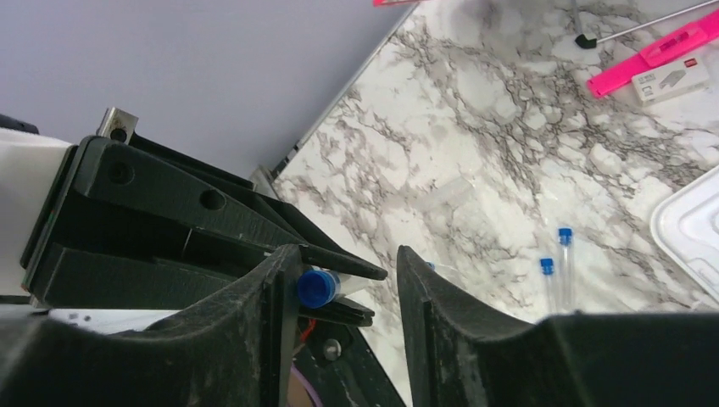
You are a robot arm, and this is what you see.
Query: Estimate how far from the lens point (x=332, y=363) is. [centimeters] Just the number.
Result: 53
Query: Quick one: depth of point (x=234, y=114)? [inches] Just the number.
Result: 24
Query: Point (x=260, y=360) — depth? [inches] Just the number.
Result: 4
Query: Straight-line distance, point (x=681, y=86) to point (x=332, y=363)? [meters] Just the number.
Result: 0.52
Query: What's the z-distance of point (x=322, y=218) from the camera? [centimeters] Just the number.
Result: 60
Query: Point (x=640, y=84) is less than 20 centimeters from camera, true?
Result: no
